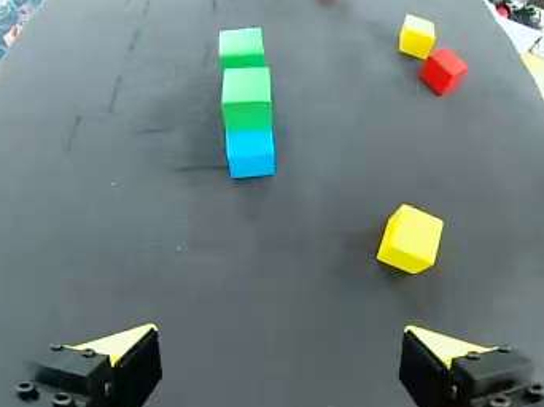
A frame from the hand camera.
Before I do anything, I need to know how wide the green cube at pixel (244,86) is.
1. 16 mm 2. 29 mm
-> 2. 29 mm
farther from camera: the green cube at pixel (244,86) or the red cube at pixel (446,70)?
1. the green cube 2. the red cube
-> 2. the red cube
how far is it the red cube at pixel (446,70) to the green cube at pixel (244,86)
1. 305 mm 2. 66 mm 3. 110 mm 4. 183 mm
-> 4. 183 mm
